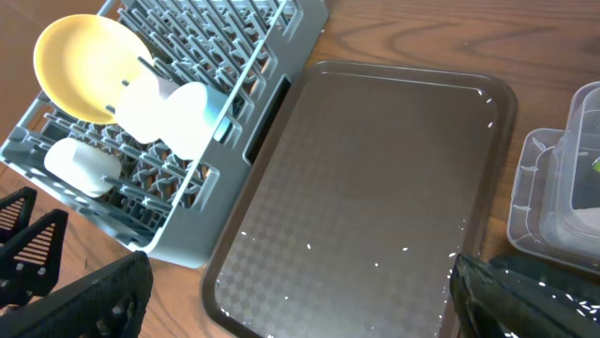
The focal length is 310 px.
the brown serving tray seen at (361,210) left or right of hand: right
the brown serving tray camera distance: 378 millimetres
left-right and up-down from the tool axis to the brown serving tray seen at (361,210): right by 78 millimetres and down by 135 millimetres
